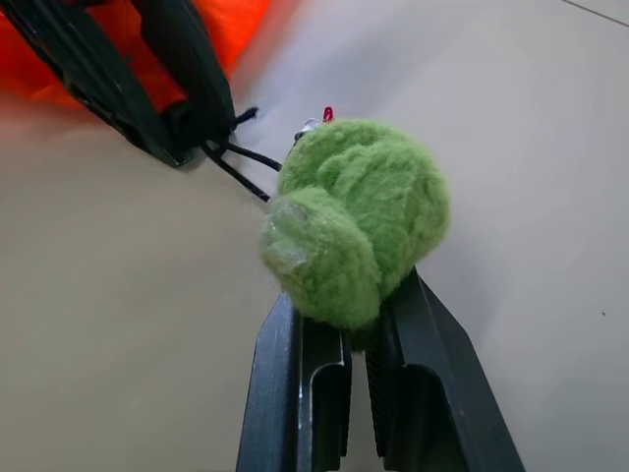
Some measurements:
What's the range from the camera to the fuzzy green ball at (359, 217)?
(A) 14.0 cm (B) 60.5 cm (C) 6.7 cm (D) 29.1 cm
C
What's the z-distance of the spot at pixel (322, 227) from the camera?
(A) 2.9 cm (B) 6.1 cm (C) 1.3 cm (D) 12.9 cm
B
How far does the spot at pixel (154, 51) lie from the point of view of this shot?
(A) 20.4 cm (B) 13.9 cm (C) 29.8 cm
B
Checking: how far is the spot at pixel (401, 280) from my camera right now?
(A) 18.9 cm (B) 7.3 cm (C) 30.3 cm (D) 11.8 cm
B
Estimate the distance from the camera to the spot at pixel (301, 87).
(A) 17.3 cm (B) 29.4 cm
A
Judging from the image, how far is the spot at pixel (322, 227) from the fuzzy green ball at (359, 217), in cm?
1.0 cm.
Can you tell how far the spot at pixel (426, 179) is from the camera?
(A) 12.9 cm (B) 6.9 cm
B
